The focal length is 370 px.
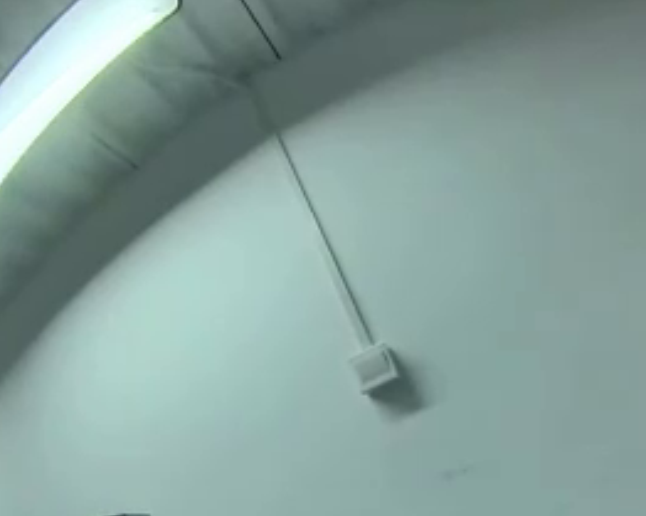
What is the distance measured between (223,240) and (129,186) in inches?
27.19

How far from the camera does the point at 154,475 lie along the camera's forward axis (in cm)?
91.0

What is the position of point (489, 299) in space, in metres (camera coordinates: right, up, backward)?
(0.362, -0.079, -0.764)

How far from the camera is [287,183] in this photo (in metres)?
1.158

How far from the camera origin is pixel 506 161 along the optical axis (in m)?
0.912

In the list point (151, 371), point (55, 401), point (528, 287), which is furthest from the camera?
point (55, 401)

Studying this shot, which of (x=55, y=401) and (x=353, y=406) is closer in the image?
(x=353, y=406)

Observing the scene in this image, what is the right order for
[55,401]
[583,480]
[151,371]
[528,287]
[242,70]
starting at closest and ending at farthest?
[583,480], [528,287], [151,371], [55,401], [242,70]

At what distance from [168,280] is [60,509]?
3.030 feet

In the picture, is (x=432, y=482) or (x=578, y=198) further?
(x=578, y=198)

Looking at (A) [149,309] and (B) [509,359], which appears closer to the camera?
(B) [509,359]

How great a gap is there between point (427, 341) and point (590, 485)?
0.456m

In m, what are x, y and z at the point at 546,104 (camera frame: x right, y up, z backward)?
(0.599, 0.465, -0.955)

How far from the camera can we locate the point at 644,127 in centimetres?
81.4

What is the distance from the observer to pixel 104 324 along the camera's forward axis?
1.258 metres

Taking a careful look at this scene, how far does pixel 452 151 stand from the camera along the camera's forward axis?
987 millimetres

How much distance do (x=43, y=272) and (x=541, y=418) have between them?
6.763 feet

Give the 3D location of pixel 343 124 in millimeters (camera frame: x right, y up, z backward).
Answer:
(58, 415, -1189)

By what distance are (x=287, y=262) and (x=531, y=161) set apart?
2.254 ft

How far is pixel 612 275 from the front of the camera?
68.0 cm

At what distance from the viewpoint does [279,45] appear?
147.3 cm

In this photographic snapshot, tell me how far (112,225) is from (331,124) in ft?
3.115

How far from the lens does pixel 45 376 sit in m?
1.320
